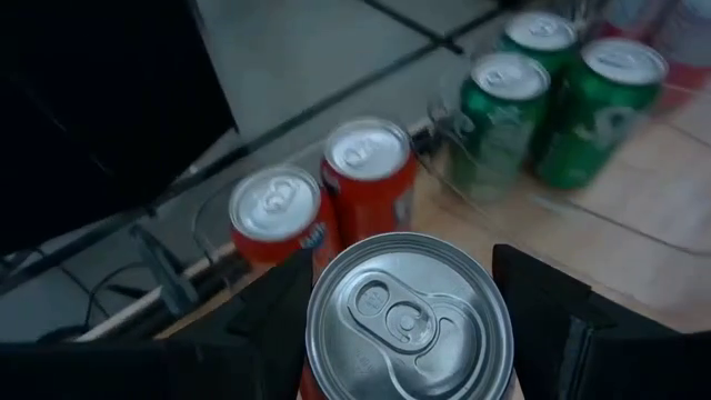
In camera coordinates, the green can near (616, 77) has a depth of 25.7 cm.
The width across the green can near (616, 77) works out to 6.2 cm.
